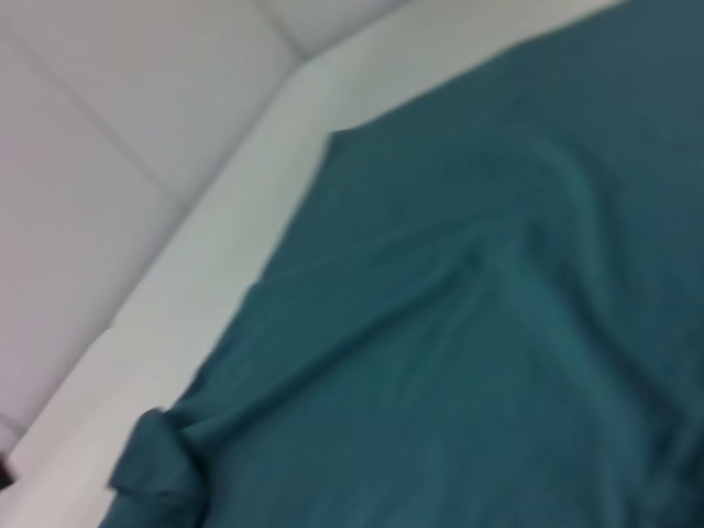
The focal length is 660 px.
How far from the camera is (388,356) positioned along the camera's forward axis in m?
0.437

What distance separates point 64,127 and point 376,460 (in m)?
0.739

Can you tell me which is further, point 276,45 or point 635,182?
point 276,45

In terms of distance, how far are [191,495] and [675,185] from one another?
14.18 inches

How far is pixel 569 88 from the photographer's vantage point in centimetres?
53.2

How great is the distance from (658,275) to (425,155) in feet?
1.018

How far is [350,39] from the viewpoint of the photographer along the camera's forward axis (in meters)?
1.116

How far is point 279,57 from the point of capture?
46.75 inches

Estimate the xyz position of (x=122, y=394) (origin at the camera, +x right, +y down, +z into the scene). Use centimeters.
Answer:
(-24.7, 13.4, 70.2)

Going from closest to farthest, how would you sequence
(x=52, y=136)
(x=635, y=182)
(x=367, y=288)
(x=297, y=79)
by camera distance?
(x=635, y=182), (x=367, y=288), (x=52, y=136), (x=297, y=79)

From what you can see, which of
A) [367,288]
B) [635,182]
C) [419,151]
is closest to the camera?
[635,182]

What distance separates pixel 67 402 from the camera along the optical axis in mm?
802

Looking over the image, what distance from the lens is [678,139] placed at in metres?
0.404

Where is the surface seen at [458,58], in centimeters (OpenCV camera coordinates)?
(10.9, -22.9, 73.6)

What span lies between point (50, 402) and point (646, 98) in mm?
756

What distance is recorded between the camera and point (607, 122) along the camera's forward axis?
1.524 ft

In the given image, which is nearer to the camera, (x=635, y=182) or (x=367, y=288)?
(x=635, y=182)

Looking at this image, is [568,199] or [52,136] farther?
[52,136]

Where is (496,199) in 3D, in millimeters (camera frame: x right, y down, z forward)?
(100, -49, 486)

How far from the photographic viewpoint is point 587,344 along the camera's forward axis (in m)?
0.334

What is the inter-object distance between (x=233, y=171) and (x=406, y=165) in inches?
18.25

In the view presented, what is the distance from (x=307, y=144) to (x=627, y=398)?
64.4 centimetres

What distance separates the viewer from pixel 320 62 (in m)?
1.135
